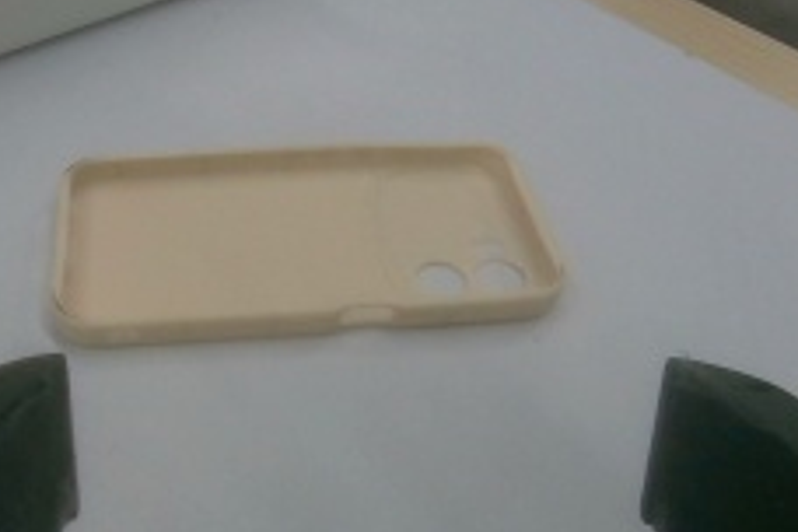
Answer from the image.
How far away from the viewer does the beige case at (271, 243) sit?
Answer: 26.7 cm
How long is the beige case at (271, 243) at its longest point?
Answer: 17.0 cm
